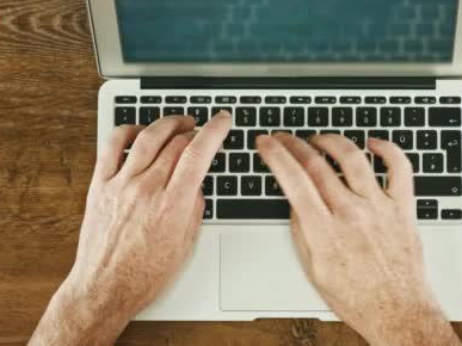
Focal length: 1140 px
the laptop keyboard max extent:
27.3 cm.
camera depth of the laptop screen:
87.0 cm.
